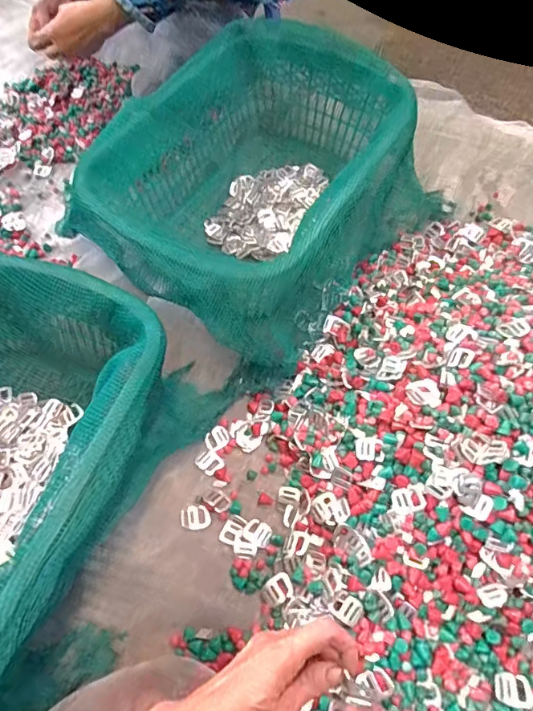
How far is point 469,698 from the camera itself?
47.7 cm

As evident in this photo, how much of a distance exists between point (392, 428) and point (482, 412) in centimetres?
9.7

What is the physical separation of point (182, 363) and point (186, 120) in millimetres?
421

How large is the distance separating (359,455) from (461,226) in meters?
0.458

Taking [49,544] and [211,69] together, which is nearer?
[49,544]

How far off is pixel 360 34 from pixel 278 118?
33.13 inches

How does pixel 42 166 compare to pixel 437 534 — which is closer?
pixel 437 534

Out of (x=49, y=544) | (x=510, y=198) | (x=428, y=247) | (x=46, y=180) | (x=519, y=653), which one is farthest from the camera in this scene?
(x=46, y=180)

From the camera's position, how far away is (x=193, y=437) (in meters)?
0.605

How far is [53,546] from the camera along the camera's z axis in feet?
1.367

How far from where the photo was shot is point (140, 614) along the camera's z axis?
0.522 meters

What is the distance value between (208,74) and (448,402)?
2.148 ft

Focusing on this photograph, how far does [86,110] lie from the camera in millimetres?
1026

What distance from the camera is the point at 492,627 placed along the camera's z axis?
1.625 feet

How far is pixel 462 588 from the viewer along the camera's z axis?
50.2 cm

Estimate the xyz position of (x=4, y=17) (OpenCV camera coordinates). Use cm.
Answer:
(-75.1, -97.0, 138.0)

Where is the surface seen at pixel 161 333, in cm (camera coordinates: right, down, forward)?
(-11.4, -2.4, 52.3)

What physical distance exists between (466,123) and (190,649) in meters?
0.955

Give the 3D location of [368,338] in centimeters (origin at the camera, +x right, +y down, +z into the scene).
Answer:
(13.5, -2.3, 63.9)

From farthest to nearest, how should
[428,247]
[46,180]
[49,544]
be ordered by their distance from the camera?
1. [46,180]
2. [428,247]
3. [49,544]

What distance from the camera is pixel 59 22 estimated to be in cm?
86.4

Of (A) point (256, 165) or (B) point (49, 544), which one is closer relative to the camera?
(B) point (49, 544)

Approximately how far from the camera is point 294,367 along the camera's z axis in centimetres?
66.3
